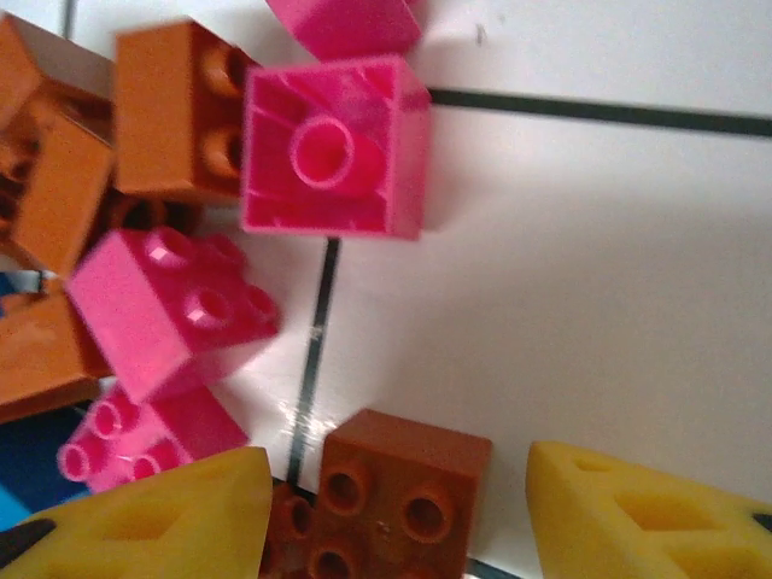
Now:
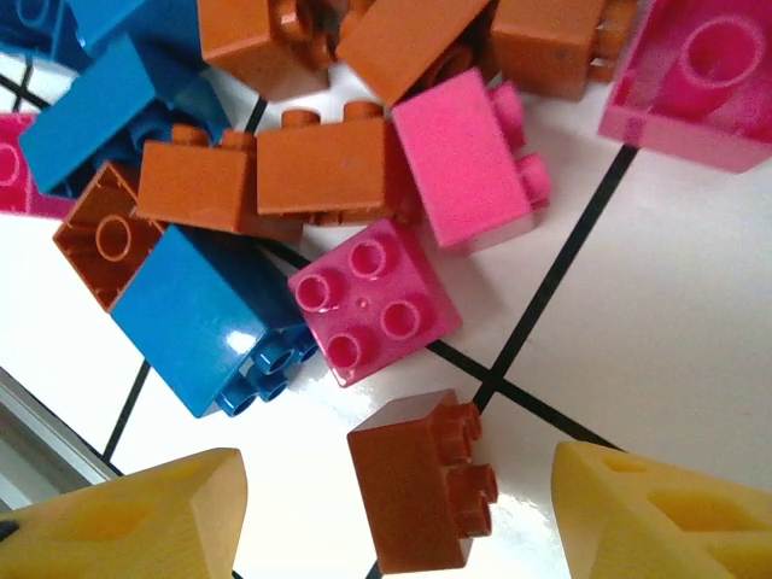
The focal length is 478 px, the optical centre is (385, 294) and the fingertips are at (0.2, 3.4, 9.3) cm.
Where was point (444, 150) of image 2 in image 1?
[115, 311]
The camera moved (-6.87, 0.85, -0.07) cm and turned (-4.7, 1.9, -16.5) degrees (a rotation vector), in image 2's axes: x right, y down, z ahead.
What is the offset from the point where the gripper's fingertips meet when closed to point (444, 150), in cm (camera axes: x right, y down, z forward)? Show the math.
In image 1: (115, 311)
Lens distortion: small
Without the rotation = (115, 311) rotated by (4.7, -1.9, 16.5) degrees = (104, 190)
Shift in x = 104 − 444 = -340 px
Pixels from centre = 104 − 385 = -281 px
Depth = (focal length × move right − pixels from centre × move ahead) ÷ shift = (478 × (-6.87) − (-281) × (-0.07)) ÷ (-340) = (-3283.86 − 19.67) ÷ (-340) = -3303.53 ÷ (-340) = 9.7 cm
Right of the camera = (x − centre x) × depth ÷ focal length = (444 − 385) × 9.7 ÷ 478 = 1.2 cm
Down from the camera = (y − centre y) × depth ÷ focal length = (150 − 294) × 9.7 ÷ 478 = -2.9 cm
Offset = (right, down, depth) − fingertips = (1.2, -2.9, 9.7) − (0.2, 3.4, 9.3) = (1.0, -6.3, 0.4) cm
Between the fingers? no
